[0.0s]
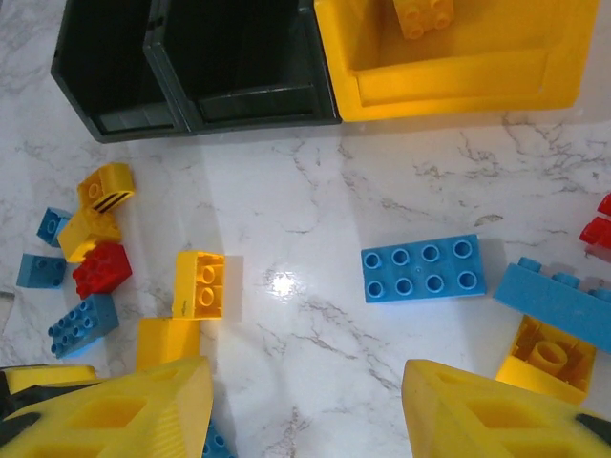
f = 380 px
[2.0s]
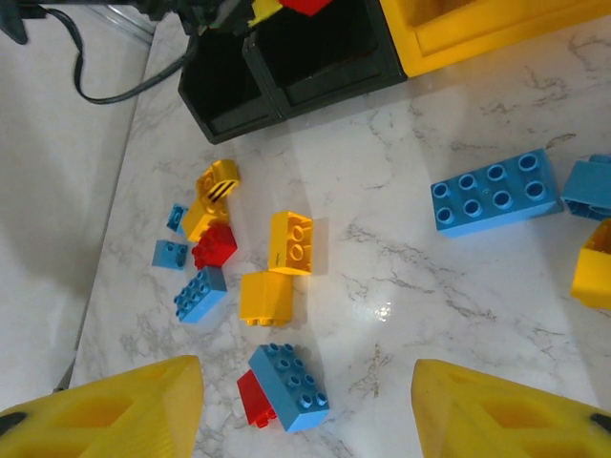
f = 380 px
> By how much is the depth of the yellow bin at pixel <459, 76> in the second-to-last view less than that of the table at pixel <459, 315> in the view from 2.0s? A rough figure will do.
36 mm
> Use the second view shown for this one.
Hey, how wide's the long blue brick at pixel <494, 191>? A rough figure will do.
about 34 mm
